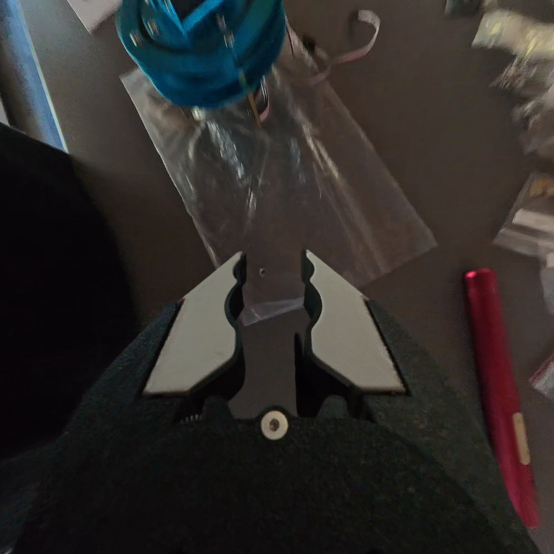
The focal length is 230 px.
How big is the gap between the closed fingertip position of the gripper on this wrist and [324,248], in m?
0.065

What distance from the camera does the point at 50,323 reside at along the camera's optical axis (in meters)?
0.157

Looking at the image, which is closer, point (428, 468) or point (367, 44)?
point (428, 468)

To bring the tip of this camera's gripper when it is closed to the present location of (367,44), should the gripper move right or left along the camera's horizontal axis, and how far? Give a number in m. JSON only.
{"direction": "right", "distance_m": 0.083}

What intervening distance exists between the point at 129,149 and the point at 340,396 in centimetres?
30.4

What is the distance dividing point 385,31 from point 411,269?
0.718 ft

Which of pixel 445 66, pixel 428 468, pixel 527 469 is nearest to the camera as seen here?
pixel 428 468

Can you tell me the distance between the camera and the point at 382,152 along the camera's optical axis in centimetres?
20.0

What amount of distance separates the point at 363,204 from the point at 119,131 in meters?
0.268

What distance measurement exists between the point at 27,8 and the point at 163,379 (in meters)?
0.526

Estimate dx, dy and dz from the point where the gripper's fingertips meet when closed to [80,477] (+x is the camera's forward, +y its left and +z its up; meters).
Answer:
(-0.105, 0.039, -0.056)

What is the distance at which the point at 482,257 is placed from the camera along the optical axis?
179 millimetres

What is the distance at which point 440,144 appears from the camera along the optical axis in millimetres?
193

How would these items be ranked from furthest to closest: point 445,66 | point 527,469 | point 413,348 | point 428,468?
1. point 445,66
2. point 527,469
3. point 413,348
4. point 428,468

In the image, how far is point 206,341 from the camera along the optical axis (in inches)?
3.00

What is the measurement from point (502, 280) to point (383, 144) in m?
0.143

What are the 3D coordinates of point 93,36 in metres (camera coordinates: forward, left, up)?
(0.273, 0.216, 0.283)

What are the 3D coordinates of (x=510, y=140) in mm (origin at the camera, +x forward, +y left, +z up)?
(183, -184, 107)

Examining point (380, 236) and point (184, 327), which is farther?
point (380, 236)

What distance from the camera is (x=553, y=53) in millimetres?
182

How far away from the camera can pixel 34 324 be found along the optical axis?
14.9 cm

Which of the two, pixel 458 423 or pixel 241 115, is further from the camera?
pixel 241 115

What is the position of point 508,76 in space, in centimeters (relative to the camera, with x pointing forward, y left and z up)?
(18.8, -18.7, 16.2)

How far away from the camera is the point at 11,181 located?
0.573 feet

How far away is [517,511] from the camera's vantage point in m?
0.146

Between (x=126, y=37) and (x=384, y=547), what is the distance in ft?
0.918

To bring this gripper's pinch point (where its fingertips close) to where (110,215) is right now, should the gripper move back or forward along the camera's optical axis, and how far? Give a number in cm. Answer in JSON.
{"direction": "forward", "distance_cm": 9.1}
